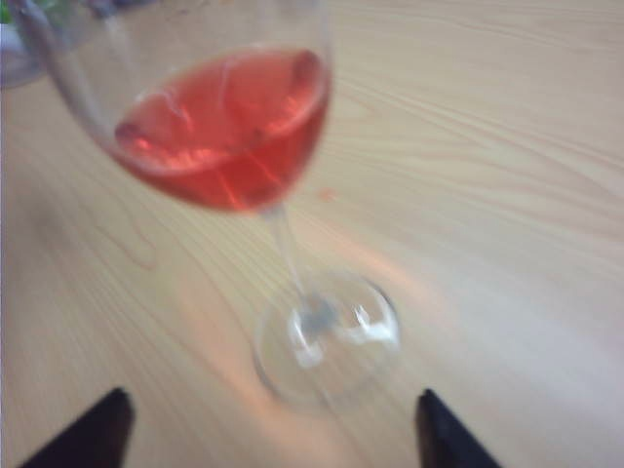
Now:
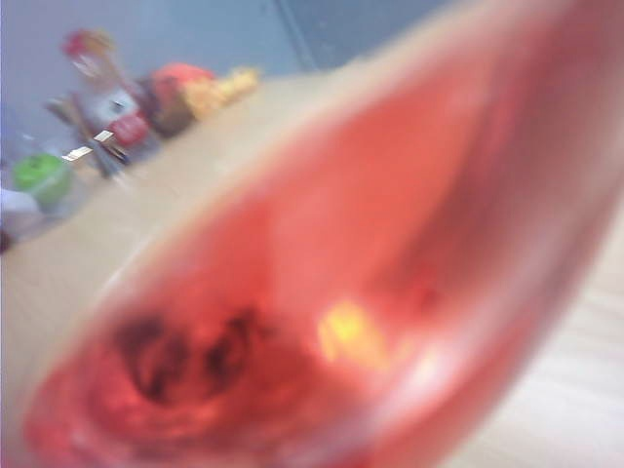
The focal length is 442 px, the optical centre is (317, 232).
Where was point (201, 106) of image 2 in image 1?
out of view
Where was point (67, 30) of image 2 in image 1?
out of view
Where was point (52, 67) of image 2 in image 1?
out of view
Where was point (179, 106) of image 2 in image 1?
out of view
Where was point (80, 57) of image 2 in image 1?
out of view
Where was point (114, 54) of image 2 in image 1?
out of view
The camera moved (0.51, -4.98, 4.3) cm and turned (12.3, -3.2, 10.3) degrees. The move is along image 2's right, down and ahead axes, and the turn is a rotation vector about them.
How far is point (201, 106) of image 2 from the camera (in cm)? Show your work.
Same point in image 1: out of view, so can't triangulate
Estimated depth ≈ 93.1 cm
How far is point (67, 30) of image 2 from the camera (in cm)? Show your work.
Same point in image 1: out of view, so can't triangulate
Estimated depth ≈ 85.5 cm
